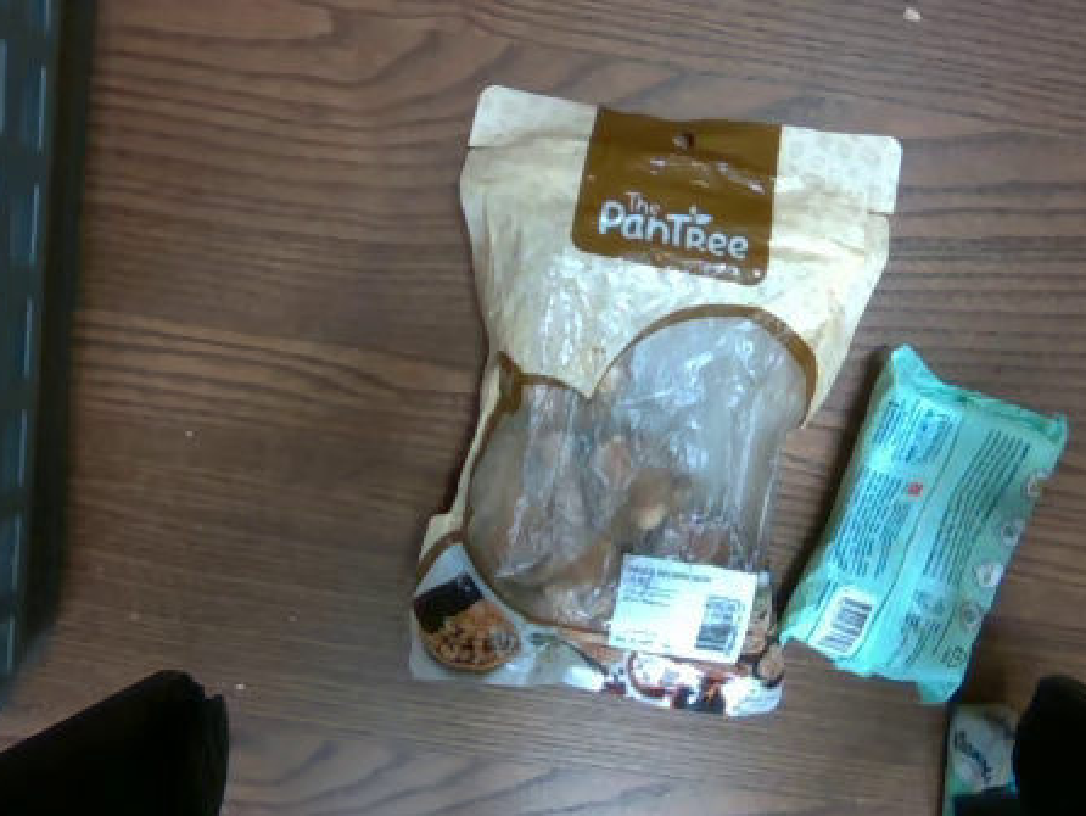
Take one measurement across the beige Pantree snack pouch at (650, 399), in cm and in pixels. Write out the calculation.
True size ≈ 21.7 cm
Edge pixels: (613, 692), (686, 122)
Apparent size = √((686 - 613)² + (692 - 122)²) = 575 px
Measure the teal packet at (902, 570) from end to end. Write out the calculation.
True size ≈ 11.6 cm
Edge pixels: (858, 673), (978, 396)
Apparent size = √((978 - 858)² + (673 - 396)²) = 302 px
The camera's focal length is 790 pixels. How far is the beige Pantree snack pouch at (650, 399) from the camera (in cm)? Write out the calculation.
Depth = focal length · true size / apparent size = 790 · 21.7 / 575 = 29.8 cm
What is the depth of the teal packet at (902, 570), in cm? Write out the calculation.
Depth = focal length · true size / apparent size = 790 · 11.6 / 302 = 30.3 cm
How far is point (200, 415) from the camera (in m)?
0.311
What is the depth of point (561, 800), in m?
0.336
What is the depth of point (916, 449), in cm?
29.2
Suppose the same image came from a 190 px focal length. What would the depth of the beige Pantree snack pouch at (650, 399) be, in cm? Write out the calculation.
Depth = focal length · true size / apparent size = 190 · 21.7 / 575 = 7.2 cm
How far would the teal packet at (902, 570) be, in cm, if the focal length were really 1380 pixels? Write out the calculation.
Depth = focal length · true size / apparent size = 1380 · 11.6 / 302 = 53.0 cm
